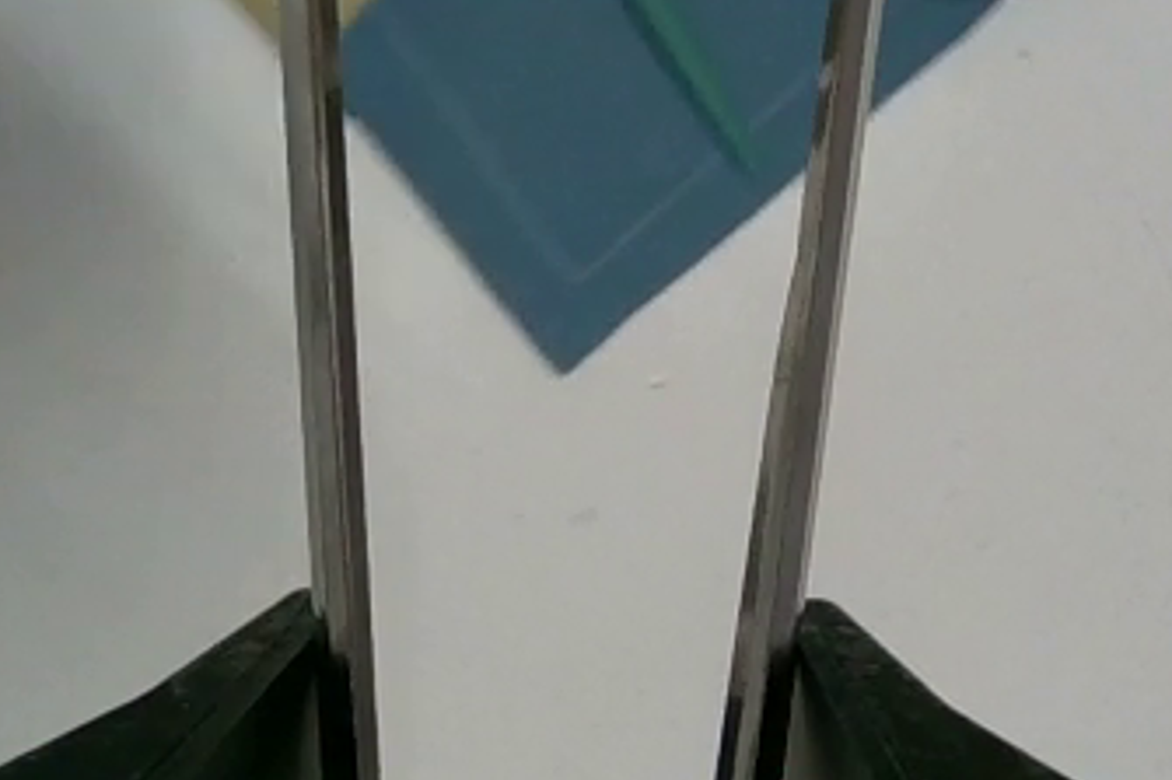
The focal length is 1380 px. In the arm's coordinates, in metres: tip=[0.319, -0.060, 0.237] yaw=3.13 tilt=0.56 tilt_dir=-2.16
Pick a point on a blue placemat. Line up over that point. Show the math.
Blue placemat: at (509, 82)
Where the gripper would land: (307, 198)
Gap right in the image ≈ 0.053 m
Gap up in the image ≈ 0.026 m
Image right, in the arm's axes = (cos(yaw), sin(yaw)) = (cos(3.13), sin(3.13)) = (-1.000, 0.012)
Image up, in the arm's axes = (-sin(yaw), cos(yaw)) = (-0.012, -1.000)
Move = gap right × image right + gap up × image up = 0.053 × (-1.000, 0.012) + 0.026 × (-0.012, -1.000) = (-0.053, -0.025) m
Target = tip + move = (0.319, -0.060) + (-0.053, -0.025) = (0.266, -0.085) m
Distance to move = √((-0.053)² + (-0.025)²) = 0.059 m
Lined up to begin with (within 0.02 m)? 0.059 ≥ 0.02, so no
